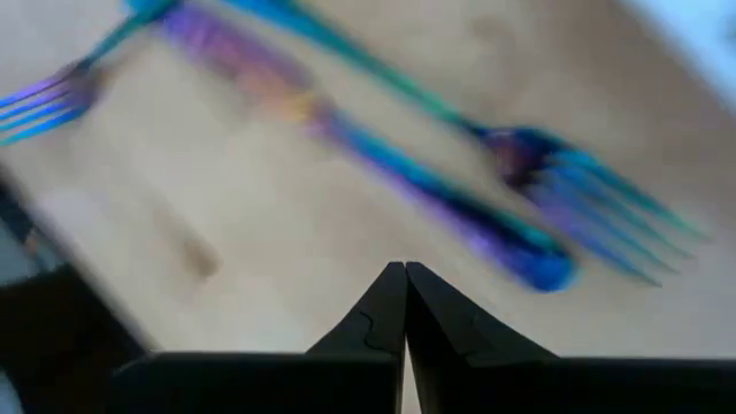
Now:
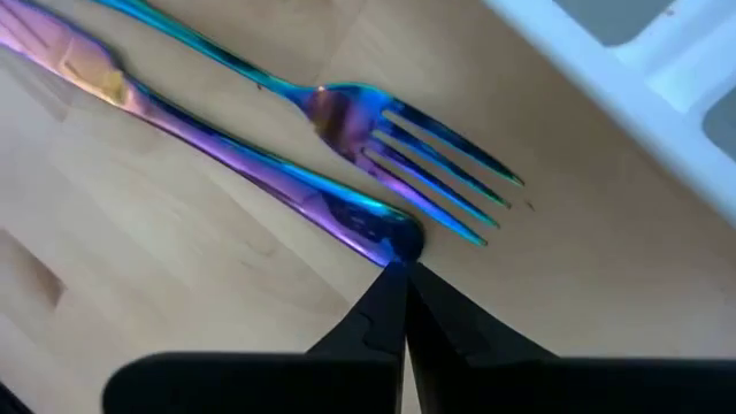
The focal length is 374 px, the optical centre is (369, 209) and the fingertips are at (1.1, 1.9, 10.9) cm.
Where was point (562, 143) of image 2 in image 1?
out of view
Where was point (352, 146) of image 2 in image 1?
[524, 182]
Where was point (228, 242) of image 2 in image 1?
[393, 254]
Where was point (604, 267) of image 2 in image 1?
out of view
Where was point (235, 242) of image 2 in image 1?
[400, 255]
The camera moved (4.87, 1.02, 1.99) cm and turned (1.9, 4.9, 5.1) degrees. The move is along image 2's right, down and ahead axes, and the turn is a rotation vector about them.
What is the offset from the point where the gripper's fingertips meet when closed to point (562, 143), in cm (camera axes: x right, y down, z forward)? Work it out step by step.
Same point in image 1: out of view, so can't triangulate
Depth ≈ 10.3 cm
Right of the camera = (x − centre x) × depth / focal length = (562 − 369) × 10.3 / 374 = 5.3 cm
Down from the camera = (y − centre y) × depth / focal length = (143 − 209) × 10.3 / 374 = -1.8 cm
From the fingertips = (right, down, depth) − fingertips = (5.3, -1.8, 10.3) − (1.1, 1.9, 10.9) = (4.2, -3.7, -0.6) cm
If I closed now, would that point be between the fingertips? no
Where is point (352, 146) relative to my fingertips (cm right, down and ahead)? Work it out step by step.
Same point in image 1: (524, 182)
Lens distortion: small
Corrected for the turn = (524, 182) rotated by (-1.9, -4.9, -5.1) degrees = (485, 183)
Parallax in x = 485 − 352 = 133 px
Pixels from centre = 485 − 369 = 116 px
Depth = (focal length × move right − pixels from centre × move ahead) / parallax = (374 × 4.87 − 116 × 1.99) / 133 = (1821.38 − 230.84) / 133 = 1590.54 / 133 = 12.0 cm
Right of the camera = (x − centre x) × depth / focal length = (352 − 369) × 12.0 / 374 = -0.5 cm
Down from the camera = (y − centre y) × depth / focal length = (146 − 209) × 12.0 / 374 = -2.0 cm
From the fingertips = (right, down, depth) − fingertips = (-0.5, -2.0, 12.0) − (1.1, 1.9, 10.9) = (-1.6, -3.9, 1.1) cm
If I closed now, would that point be between the fingertips? no
